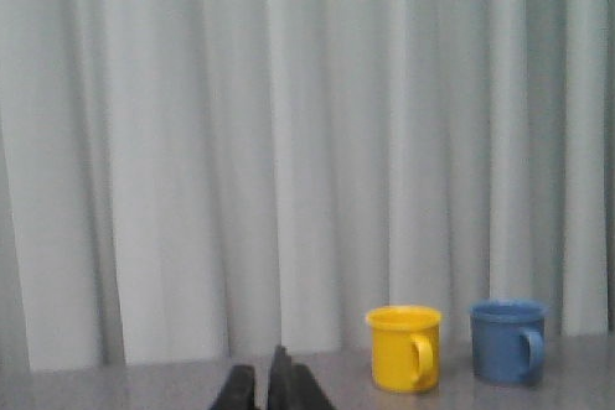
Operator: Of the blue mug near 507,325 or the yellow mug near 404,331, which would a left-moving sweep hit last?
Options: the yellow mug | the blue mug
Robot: the yellow mug
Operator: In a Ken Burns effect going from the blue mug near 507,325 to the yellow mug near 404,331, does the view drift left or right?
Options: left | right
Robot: left
